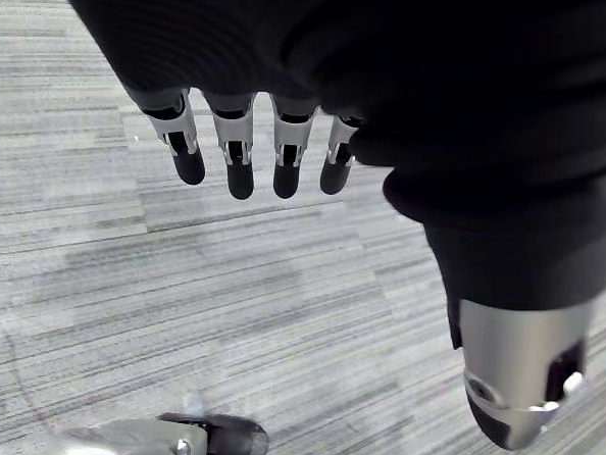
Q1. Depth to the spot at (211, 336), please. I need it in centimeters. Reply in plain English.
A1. The spot at (211, 336) is at a depth of 51.9 centimeters.

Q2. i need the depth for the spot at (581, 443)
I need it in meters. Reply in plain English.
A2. The range from the camera to the spot at (581, 443) is 0.661 meters.

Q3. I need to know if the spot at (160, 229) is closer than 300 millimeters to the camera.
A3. No.

